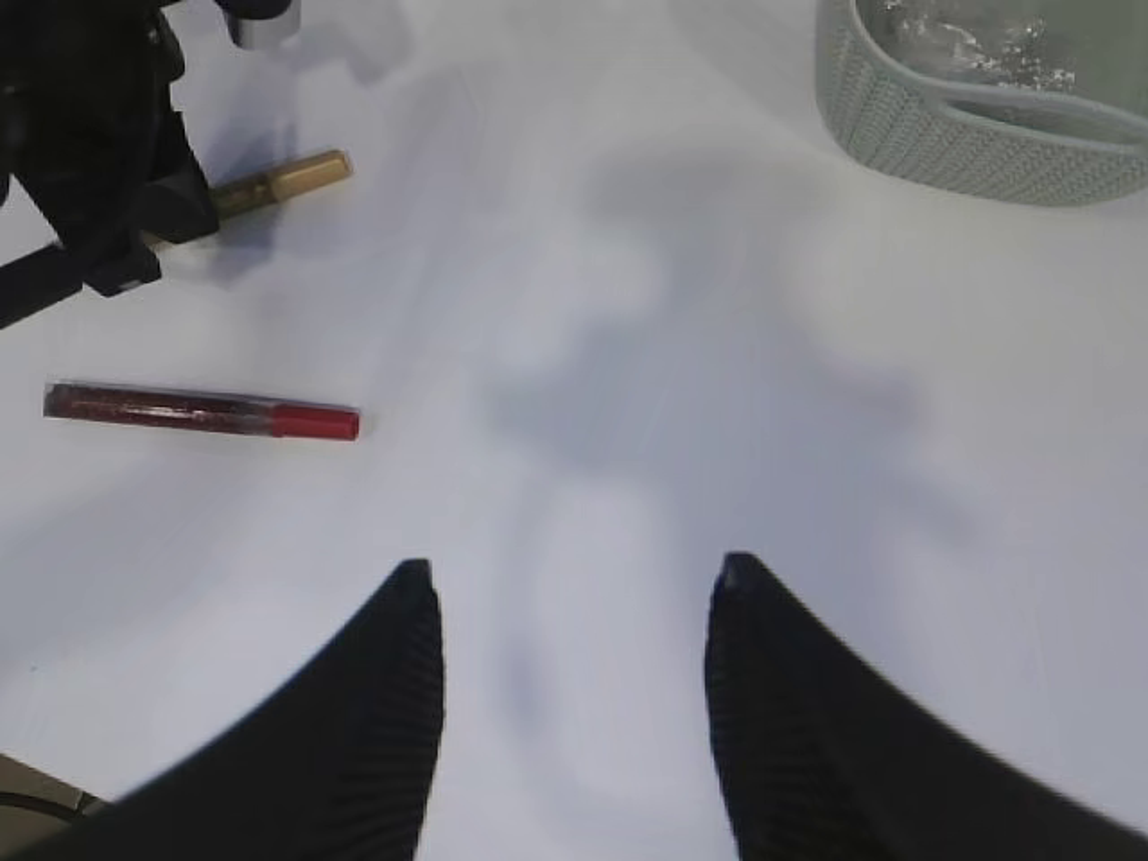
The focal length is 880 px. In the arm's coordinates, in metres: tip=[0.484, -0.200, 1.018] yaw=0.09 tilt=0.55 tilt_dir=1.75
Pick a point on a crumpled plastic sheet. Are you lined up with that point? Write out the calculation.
Crumpled plastic sheet: pixel (980, 47)
Where the gripper would land: (592, 529)
Offset right in the picture ≈ 0.159 m
Offset up in the picture ≈ 0.192 m
Picture right, in the arm's axes = (cos(yaw), sin(yaw)) = (cos(0.09), sin(0.09)) = (0.996, 0.090)
Picture up, in the arm's axes = (-sin(yaw), cos(yaw)) = (-0.090, 0.996)
Move = offset right × picture right + offset up × picture up = 0.159 × (0.996, 0.090) + 0.192 × (-0.090, 0.996) = (0.141, 0.206) m
New position = tip + move = (0.484, -0.200) + (0.141, 0.206) = (0.625, 0.006) m
Length of the move = √(0.141² + 0.206²) = 0.250 m
Lined up (within 0.02 m)? 0.250 ≥ 0.02, so no
